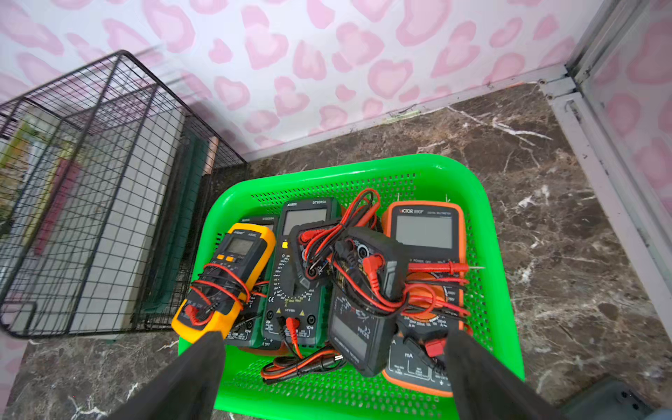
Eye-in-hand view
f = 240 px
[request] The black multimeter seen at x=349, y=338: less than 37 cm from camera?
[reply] Yes
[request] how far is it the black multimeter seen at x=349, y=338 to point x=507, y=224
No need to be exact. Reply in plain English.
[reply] The distance separating the black multimeter seen at x=349, y=338 and point x=507, y=224 is roughly 26 cm.
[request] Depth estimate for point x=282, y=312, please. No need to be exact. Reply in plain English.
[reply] The distance from the camera to point x=282, y=312 is 28 cm.
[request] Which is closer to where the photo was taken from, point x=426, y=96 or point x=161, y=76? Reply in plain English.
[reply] In this photo, of point x=426, y=96 and point x=161, y=76, the one closer to the camera is point x=161, y=76.
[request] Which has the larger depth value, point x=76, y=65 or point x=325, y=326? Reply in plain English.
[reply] Between point x=76, y=65 and point x=325, y=326, the one lying at greater depth is point x=76, y=65.
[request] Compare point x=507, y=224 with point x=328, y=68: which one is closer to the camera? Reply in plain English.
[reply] Looking at point x=507, y=224 and point x=328, y=68, what sits nearer the lens is point x=507, y=224.
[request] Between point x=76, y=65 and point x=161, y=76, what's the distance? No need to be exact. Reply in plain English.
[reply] The distance separating point x=76, y=65 and point x=161, y=76 is roughly 11 cm.
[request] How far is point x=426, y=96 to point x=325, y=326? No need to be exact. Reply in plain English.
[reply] The actual distance between point x=426, y=96 and point x=325, y=326 is close to 40 cm.
